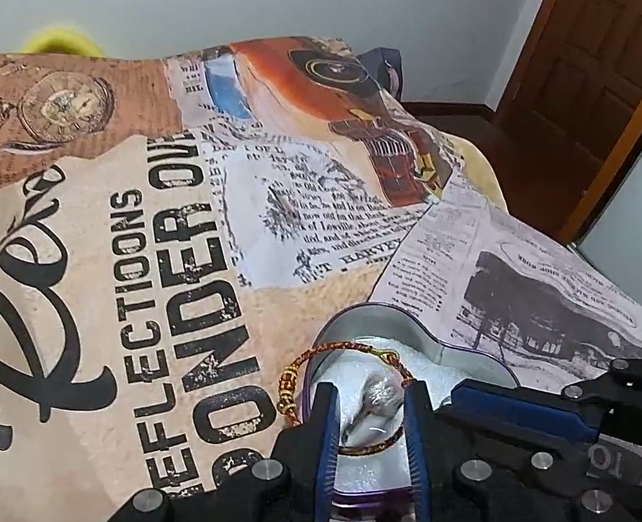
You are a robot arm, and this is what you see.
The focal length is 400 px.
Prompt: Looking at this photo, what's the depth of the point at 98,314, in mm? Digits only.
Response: 196

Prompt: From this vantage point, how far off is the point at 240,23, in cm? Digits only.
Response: 116.1

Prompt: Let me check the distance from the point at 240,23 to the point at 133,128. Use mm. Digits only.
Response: 1006

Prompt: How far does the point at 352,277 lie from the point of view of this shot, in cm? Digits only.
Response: 24.3

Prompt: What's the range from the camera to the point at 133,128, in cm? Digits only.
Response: 40.2

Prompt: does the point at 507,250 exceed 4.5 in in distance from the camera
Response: yes

